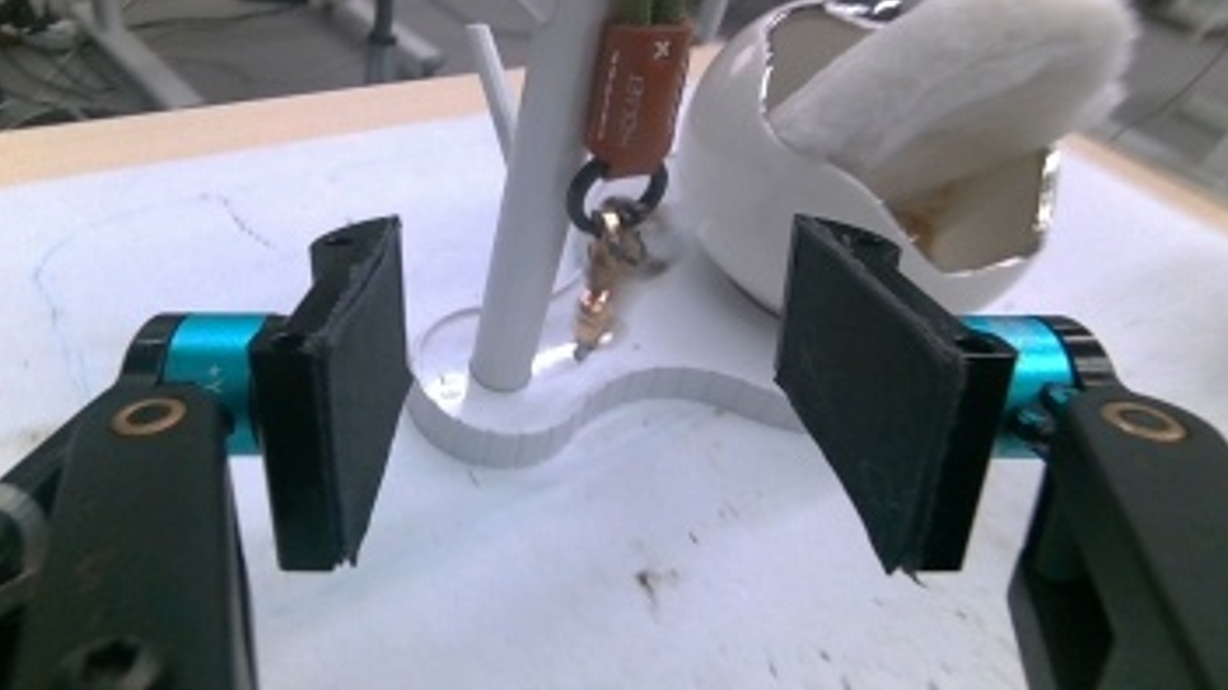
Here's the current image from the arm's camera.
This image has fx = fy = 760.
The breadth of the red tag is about 1.9 cm.
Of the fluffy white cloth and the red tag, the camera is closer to the red tag.
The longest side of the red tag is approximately 3.5 cm.
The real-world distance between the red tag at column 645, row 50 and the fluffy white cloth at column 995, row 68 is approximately 11.7 cm.
